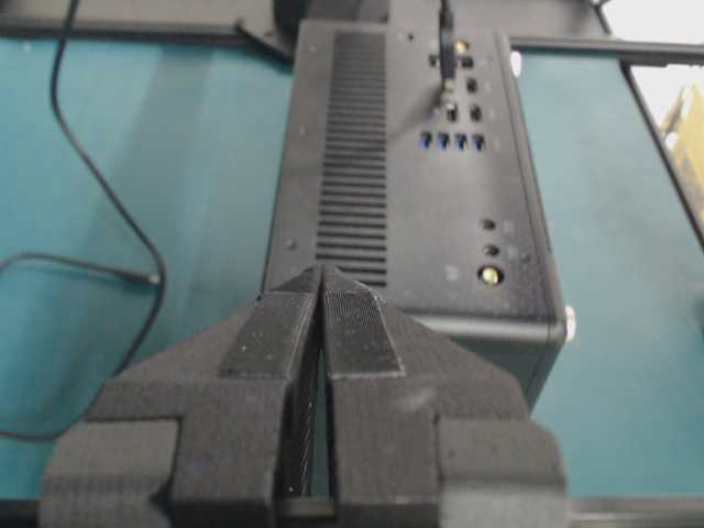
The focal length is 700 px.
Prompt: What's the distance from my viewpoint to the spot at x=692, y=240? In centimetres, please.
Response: The depth is 59 centimetres.

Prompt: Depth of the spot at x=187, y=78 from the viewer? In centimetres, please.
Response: Roughly 70 centimetres.

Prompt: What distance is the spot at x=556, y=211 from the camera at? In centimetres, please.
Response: Somewhere near 60 centimetres.

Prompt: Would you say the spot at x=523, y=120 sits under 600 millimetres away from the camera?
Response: yes

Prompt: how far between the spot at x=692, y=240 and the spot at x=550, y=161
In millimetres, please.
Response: Best guess: 140 millimetres.

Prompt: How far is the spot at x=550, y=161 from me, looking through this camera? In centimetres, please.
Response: The camera is 65 centimetres from the spot at x=550, y=161.

